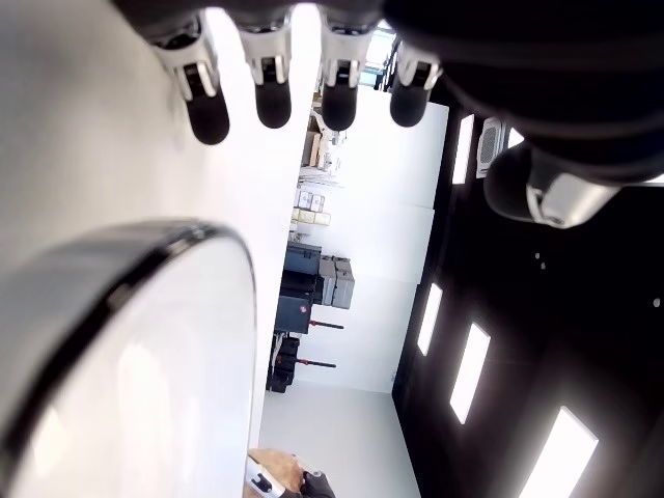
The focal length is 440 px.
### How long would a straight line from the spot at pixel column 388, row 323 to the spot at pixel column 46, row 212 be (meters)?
4.543

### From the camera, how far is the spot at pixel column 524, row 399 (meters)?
2.525

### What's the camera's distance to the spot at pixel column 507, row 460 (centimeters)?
246.5

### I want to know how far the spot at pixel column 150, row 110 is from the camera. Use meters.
0.101

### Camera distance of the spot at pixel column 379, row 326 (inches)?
177.3

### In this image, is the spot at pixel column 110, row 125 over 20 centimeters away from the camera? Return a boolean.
false

